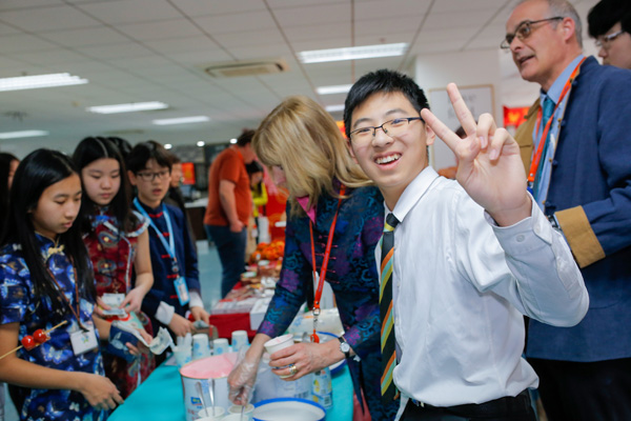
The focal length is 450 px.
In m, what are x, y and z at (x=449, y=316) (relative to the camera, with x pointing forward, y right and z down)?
(0.94, 0.28, 0.22)

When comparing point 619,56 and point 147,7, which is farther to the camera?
point 147,7

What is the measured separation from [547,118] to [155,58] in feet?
17.8

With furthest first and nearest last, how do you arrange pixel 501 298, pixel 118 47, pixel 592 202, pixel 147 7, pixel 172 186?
1. pixel 118 47
2. pixel 147 7
3. pixel 172 186
4. pixel 592 202
5. pixel 501 298

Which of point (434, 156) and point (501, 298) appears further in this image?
point (434, 156)

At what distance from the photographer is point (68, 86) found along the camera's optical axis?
713cm

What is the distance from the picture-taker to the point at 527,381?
3.22 feet

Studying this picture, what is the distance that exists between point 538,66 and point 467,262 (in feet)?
3.43

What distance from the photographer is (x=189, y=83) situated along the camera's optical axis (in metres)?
7.50

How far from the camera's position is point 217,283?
22.6 feet

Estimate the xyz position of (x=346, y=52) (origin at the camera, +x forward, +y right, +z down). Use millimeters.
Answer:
(6312, 435, -2218)

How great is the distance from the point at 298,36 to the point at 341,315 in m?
4.51

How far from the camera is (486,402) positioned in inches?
36.8

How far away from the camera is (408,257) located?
1.04m

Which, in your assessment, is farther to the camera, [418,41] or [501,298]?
[418,41]

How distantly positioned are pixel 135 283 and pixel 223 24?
3.36 metres

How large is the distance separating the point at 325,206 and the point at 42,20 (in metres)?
4.25

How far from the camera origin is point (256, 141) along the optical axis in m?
1.63

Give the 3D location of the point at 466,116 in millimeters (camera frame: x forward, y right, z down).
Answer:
(770, 258, -161)

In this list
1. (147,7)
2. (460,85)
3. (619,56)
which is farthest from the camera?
(460,85)

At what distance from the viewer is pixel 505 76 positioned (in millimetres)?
9219

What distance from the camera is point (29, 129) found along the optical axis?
11.6 metres

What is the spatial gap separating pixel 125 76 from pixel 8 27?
2283 millimetres
